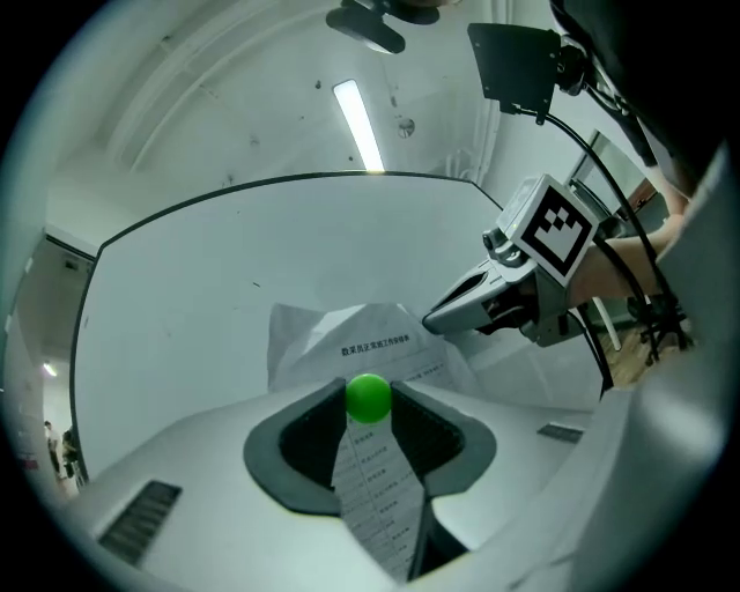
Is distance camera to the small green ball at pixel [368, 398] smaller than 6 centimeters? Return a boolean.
False
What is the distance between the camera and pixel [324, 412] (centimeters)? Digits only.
8.0
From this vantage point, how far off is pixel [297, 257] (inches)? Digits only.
8.3
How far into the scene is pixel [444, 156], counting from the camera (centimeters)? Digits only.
222.7
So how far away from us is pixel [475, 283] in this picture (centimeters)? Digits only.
19.0
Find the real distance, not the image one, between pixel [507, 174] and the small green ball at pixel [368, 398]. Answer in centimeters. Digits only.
354.9
